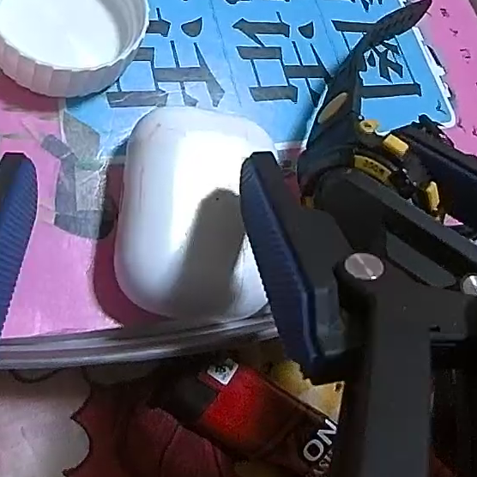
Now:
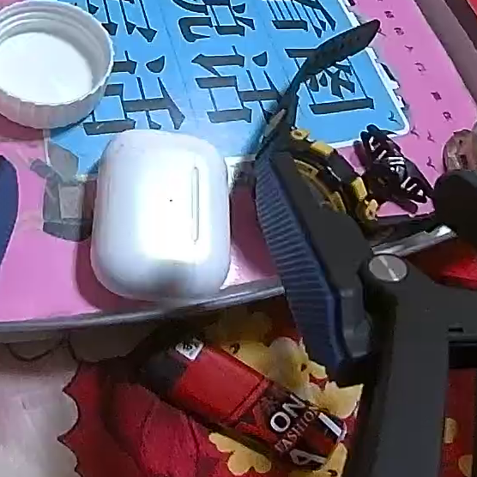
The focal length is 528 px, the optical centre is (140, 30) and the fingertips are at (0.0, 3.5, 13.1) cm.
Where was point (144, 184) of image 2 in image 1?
[182, 172]
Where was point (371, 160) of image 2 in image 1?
[430, 157]
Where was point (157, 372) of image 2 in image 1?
[183, 398]
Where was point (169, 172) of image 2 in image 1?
[211, 159]
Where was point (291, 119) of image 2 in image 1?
[355, 106]
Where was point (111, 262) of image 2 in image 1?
[139, 267]
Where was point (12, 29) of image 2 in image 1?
out of view
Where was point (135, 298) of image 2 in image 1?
[163, 312]
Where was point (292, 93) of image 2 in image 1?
[351, 73]
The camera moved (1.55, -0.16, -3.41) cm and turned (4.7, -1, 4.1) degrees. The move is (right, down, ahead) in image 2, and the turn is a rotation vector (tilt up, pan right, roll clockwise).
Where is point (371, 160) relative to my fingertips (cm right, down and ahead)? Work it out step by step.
In image 1: (430, 157)
Lens distortion: too large to triangulate
Depth by eye ≈ 20.0 cm
Right of the camera ≈ 9.6 cm
Down from the camera ≈ 5.4 cm
Offset = (right, down, depth) − fingertips = (9.6, 5.4, 20.0) − (0.0, 3.5, 13.1) = (9.6, 1.9, 6.9) cm
Would closing now pinch that exact spot? no
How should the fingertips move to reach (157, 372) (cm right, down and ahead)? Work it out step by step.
In image 1: (183, 398)
Lens distortion: too large to triangulate
Depth by eye ≈ 14.1 cm
Right of the camera ≈ 0.5 cm
Down from the camera ≈ 10.8 cm
Offset = (right, down, depth) − fingertips = (0.5, 10.8, 14.1) − (0.0, 3.5, 13.1) = (0.5, 7.3, 1.0) cm
Would closing now pinch that exact spot? no
